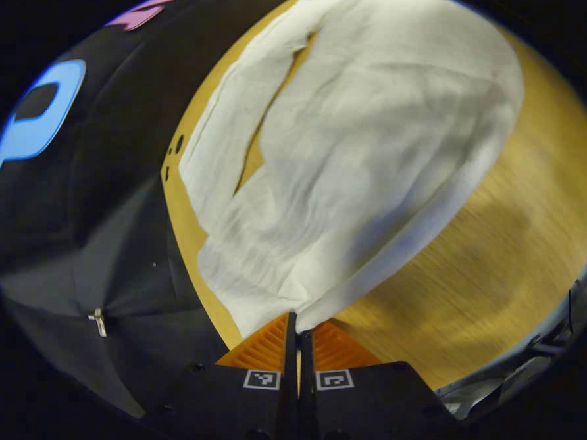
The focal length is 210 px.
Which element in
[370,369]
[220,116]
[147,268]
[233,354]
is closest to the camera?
[370,369]

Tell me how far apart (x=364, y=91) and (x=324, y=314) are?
0.542 ft

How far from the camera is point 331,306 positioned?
4.47 inches

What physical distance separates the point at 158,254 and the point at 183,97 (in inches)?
21.51

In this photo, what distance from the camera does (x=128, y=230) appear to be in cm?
50.3

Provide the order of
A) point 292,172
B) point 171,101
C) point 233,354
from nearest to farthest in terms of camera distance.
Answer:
point 233,354, point 292,172, point 171,101

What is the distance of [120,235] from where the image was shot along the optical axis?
0.48 metres

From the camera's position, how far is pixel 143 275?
0.51 metres

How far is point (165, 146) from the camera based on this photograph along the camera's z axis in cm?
52.7

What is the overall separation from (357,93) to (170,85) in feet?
1.81

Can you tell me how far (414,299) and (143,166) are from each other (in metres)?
0.70

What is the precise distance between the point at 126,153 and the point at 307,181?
1.912ft

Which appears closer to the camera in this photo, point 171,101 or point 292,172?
point 292,172

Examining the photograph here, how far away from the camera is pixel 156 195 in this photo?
572mm

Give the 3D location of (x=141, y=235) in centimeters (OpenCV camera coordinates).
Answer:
(-47.7, 5.2, 53.2)

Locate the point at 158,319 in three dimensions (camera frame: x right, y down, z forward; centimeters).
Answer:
(-41.7, 34.6, 48.0)

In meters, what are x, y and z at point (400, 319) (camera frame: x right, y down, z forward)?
(0.060, 0.064, 0.096)

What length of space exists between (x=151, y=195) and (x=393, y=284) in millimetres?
698

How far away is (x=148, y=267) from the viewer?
0.53 metres

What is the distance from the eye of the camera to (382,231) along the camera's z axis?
0.11 metres

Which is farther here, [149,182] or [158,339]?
[149,182]

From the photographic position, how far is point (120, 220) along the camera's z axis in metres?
0.48

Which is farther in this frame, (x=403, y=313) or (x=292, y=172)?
(x=292, y=172)
